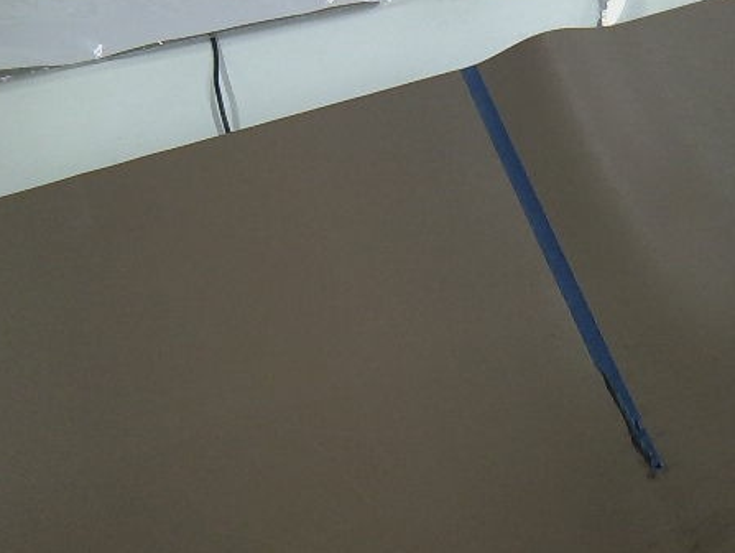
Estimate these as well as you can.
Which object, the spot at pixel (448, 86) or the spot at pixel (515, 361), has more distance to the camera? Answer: The spot at pixel (448, 86).
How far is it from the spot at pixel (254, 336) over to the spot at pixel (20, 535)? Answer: 5.6 in.
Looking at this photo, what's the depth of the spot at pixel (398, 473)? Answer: 14.3 in.
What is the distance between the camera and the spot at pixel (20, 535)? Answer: 14.1 in.
